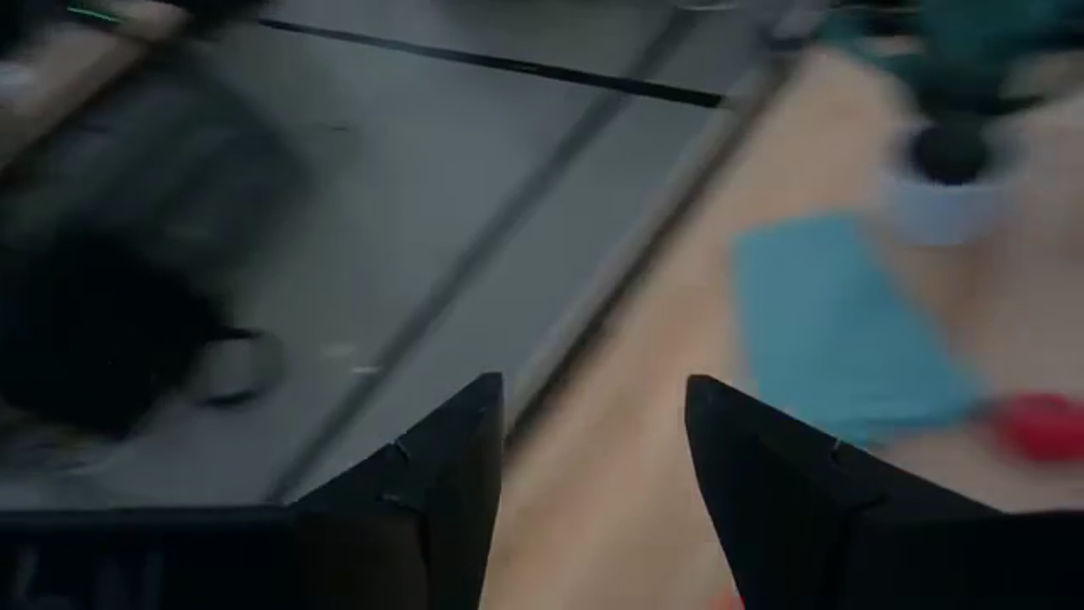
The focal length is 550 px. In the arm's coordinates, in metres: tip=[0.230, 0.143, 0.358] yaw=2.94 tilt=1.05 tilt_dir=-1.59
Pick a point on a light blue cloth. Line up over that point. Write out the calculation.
Light blue cloth: at (852, 366)
Going straight down, the gripper lands: below the image
Gap right in the image ≈ 0.145 m
Gap up in the image ≈ 0.191 m
Image right, in the arm's axes = (cos(yaw), sin(yaw)) = (cos(2.94), sin(2.94)) = (-0.980, 0.200)
Image up, in the arm's axes = (-sin(yaw), cos(yaw)) = (-0.200, -0.980)
Move = gap right * image right + gap up * image up = 0.145 * (-0.980, 0.200) + 0.191 * (-0.200, -0.980) = (-0.180, -0.158) m
New position = tip + move = (0.230, 0.143) + (-0.180, -0.158) = (0.050, -0.015) m
Length of the move = sqrt((-0.180)^2 + (-0.158)^2) = 0.240 m
Lined up before the move (within 0.02 m)? 0.240 >= 0.02, so no
